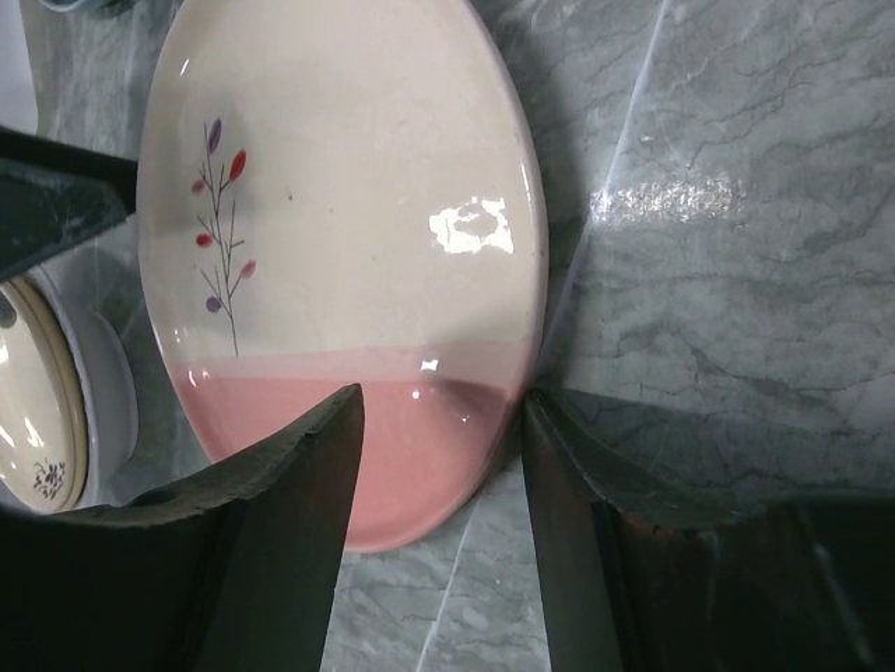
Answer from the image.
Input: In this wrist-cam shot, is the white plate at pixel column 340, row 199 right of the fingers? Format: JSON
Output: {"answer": false}
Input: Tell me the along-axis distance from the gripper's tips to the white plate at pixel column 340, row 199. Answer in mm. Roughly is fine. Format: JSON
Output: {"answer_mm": 63}
